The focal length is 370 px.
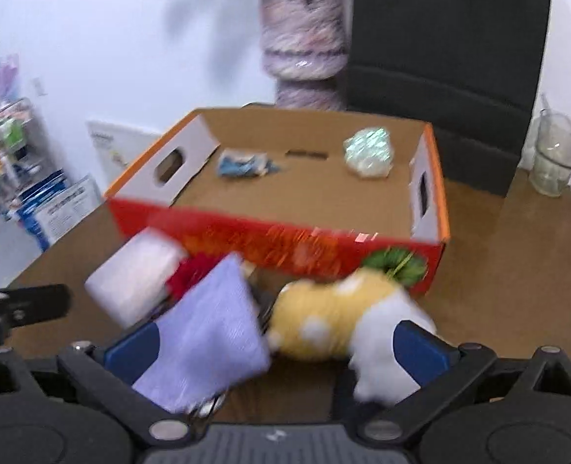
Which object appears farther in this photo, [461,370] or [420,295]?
[420,295]

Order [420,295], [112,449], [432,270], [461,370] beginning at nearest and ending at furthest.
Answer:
[112,449] → [461,370] → [432,270] → [420,295]

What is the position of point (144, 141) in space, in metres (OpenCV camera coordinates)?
(-0.404, -0.264, 0.976)

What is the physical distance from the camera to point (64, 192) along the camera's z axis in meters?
1.277

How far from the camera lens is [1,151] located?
1.224 meters

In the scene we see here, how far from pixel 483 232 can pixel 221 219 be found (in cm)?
28.6

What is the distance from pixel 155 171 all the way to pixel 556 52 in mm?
561

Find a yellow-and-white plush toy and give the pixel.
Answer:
(336,315)

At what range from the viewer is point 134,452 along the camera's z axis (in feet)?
0.156

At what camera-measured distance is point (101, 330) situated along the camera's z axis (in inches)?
11.81

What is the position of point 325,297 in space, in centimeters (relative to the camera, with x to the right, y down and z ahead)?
(2.9, 4.7, 25.7)

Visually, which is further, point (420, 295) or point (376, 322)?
point (420, 295)

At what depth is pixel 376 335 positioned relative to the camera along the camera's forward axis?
0.702 ft

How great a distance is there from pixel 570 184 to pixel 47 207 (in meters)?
1.581

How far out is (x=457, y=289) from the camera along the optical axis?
1.038 ft

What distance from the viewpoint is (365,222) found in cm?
38.8

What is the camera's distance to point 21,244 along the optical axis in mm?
1559

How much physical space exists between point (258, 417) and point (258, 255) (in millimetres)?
143
